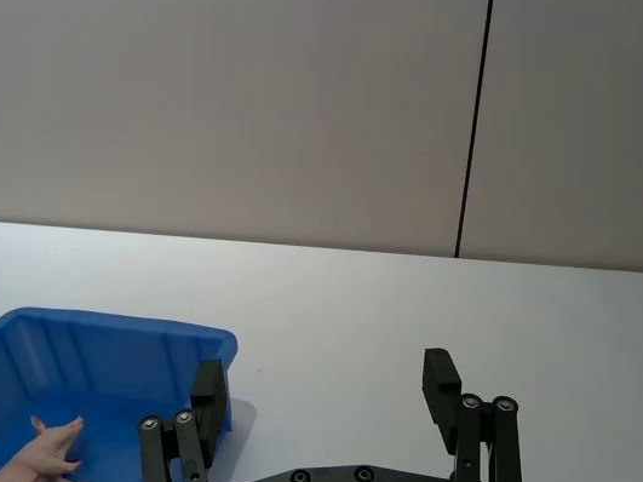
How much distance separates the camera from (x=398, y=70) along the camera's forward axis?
0.48 metres

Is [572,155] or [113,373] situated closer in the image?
[113,373]

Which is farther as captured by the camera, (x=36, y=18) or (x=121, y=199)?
(x=121, y=199)

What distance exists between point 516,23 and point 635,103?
136 mm

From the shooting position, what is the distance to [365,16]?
1.528 feet

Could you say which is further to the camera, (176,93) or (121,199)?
(121,199)

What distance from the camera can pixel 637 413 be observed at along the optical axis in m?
0.35

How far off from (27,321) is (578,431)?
405mm

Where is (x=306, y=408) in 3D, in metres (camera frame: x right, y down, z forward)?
(-0.011, 0.127, 0.357)

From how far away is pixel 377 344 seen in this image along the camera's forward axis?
42.4 cm

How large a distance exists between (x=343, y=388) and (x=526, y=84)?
336 mm

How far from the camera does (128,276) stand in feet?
1.73

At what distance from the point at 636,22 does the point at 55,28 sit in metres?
0.59

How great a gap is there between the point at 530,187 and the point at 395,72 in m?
0.19

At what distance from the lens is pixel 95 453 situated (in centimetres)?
31.5

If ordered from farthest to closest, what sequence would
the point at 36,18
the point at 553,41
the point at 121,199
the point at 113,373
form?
1. the point at 121,199
2. the point at 36,18
3. the point at 553,41
4. the point at 113,373

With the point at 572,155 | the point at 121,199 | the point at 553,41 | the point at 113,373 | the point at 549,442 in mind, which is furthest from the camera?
the point at 121,199

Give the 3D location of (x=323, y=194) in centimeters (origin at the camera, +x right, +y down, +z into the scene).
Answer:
(0.3, -5.5, 56.2)

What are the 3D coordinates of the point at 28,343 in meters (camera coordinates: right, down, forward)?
(-0.219, 0.077, 0.348)

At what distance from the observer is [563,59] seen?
1.473 ft

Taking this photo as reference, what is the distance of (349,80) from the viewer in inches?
19.53

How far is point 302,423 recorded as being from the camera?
0.34 metres

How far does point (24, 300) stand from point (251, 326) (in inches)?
9.72
